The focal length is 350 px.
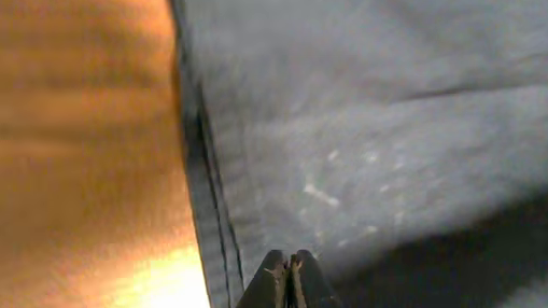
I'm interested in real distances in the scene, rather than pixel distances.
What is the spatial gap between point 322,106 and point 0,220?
0.13 meters

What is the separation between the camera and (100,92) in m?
0.13

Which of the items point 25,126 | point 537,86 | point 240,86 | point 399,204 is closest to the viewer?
point 25,126

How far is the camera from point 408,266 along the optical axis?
175 mm

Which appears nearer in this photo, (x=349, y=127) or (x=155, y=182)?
(x=155, y=182)

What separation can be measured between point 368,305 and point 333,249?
0.03m

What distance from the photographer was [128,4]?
13.6 cm

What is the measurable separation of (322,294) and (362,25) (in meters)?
0.15

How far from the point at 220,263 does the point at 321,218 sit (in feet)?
0.16

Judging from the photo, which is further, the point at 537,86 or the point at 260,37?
the point at 537,86

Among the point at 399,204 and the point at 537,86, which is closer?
the point at 399,204

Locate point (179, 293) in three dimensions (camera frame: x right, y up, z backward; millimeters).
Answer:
(-36, -53, -135)

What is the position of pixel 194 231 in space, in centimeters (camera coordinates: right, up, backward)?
(-3.1, -3.0, -13.9)

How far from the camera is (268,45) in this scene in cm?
15.7

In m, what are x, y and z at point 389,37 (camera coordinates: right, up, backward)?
(0.062, 0.062, -0.182)

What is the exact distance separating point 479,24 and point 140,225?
22.0 cm

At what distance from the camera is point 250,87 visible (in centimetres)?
15.1

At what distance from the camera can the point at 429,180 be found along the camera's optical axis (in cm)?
18.5

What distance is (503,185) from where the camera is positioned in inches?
8.03

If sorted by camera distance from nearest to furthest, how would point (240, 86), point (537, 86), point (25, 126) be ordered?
point (25, 126)
point (240, 86)
point (537, 86)

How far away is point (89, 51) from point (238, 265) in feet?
0.33

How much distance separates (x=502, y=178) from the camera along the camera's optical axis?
20.5 centimetres

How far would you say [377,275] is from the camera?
16.8cm
